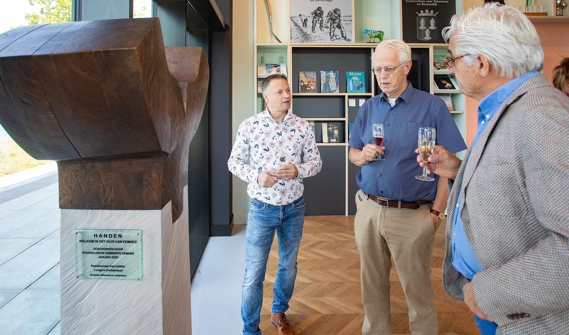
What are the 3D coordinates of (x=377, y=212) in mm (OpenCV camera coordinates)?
(533, 257, 2074)

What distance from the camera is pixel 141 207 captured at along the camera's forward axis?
825 millimetres

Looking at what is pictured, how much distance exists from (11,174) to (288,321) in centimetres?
200

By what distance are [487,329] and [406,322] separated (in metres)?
1.51

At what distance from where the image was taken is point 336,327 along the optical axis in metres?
2.51

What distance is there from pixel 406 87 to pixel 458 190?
105 centimetres

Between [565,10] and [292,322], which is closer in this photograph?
[292,322]

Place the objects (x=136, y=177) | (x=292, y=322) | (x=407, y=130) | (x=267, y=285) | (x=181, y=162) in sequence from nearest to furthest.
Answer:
(x=136, y=177) < (x=181, y=162) < (x=407, y=130) < (x=292, y=322) < (x=267, y=285)

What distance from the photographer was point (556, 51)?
552 centimetres

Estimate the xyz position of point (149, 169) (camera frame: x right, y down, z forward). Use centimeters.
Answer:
(-30, 0, 81)

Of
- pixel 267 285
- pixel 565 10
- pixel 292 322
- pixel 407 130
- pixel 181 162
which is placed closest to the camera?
pixel 181 162

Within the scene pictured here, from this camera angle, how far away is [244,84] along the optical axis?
528 cm

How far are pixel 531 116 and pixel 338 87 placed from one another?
4863 millimetres

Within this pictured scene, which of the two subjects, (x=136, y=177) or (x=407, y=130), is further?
(x=407, y=130)

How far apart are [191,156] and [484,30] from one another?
2.85 meters

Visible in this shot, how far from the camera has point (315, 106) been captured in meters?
5.64

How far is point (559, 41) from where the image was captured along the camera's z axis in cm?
552

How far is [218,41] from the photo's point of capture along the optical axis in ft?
14.8

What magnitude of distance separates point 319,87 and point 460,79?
4.56 metres

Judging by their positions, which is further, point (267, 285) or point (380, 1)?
point (380, 1)

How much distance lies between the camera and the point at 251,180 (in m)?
2.13

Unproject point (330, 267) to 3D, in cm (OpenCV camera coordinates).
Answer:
(45, 98, 358)

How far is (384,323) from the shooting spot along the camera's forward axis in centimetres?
219
